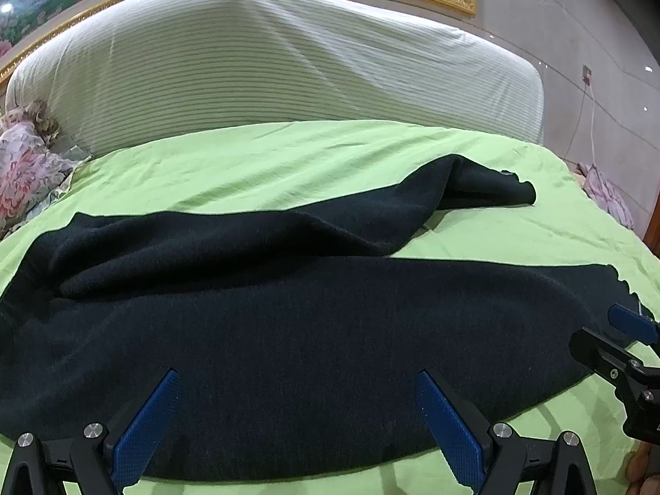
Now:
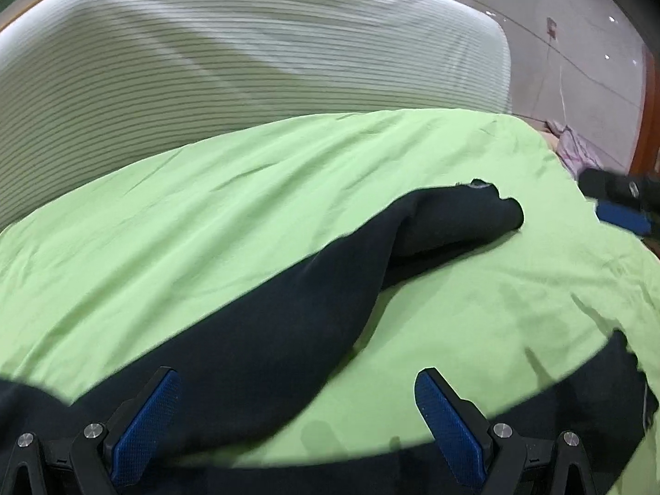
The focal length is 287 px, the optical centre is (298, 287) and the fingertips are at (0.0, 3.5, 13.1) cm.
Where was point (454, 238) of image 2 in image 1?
[485, 188]
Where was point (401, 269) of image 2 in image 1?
[450, 201]
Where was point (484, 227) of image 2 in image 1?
[506, 189]
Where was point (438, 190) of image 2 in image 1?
[476, 163]
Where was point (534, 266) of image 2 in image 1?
[543, 221]
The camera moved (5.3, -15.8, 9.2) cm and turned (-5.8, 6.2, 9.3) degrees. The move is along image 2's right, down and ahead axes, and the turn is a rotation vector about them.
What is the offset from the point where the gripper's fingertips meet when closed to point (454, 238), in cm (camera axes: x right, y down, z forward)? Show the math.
Match in image 1: (485, 188)
Lens distortion: too large to triangulate
Depth by eye ≈ 23.0 cm
Right of the camera ≈ 14.3 cm
Down from the camera ≈ -4.5 cm
From the fingertips = (right, down, depth) − fingertips = (14.3, -4.5, 23.0) − (0.0, 3.5, 13.1) = (14.3, -8.0, 9.9) cm
Is that point where the fingertips would close? no
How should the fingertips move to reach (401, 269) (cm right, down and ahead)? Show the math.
Match in image 1: (450, 201)
Lens distortion: too large to triangulate
Depth by eye ≈ 23.4 cm
Right of the camera ≈ 8.8 cm
Down from the camera ≈ -1.5 cm
From the fingertips = (right, down, depth) − fingertips = (8.8, -1.5, 23.4) − (0.0, 3.5, 13.1) = (8.8, -5.0, 10.3) cm
Is that point where the fingertips would close? no
